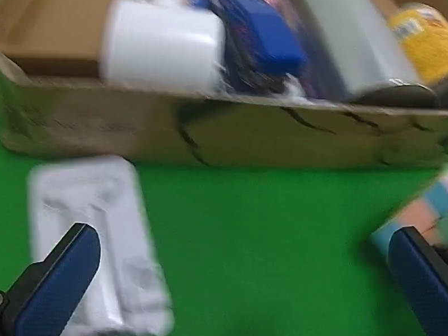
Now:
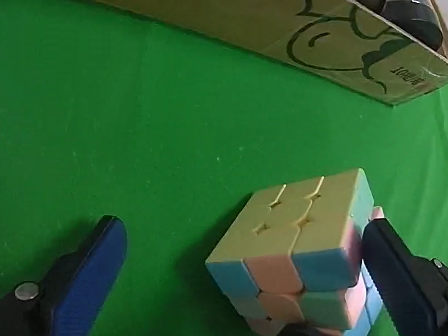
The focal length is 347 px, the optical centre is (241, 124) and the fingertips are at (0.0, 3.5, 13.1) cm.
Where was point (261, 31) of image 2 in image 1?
[351, 154]
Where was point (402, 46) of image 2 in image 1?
out of view
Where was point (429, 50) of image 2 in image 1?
out of view
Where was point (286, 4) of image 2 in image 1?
[361, 131]
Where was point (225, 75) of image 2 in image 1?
[334, 193]
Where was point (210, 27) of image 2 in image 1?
[312, 162]
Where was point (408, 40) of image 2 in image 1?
out of view
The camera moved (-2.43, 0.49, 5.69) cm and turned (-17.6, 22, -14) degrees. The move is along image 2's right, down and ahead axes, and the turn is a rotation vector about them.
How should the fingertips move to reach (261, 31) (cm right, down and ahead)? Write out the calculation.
Same point in image 1: (351, 154)
Lens distortion: too large to triangulate
Depth ≈ 18.1 cm
Right of the camera ≈ 1.1 cm
Down from the camera ≈ -5.0 cm
From the fingertips = (right, down, depth) - fingertips = (1.1, -5.0, 18.1) - (0.0, 3.5, 13.1) = (1.1, -8.5, 5.0) cm
Would the fingertips close on that exact spot? no
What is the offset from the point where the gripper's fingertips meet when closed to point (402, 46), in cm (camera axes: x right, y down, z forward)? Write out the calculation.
Same point in image 1: out of view, so can't triangulate
Depth ≈ 19.9 cm
Right of the camera ≈ 10.2 cm
Down from the camera ≈ -4.9 cm
From the fingertips = (right, down, depth) - fingertips = (10.2, -4.9, 19.9) - (0.0, 3.5, 13.1) = (10.2, -8.4, 6.8) cm
Would the fingertips close on that exact spot? no
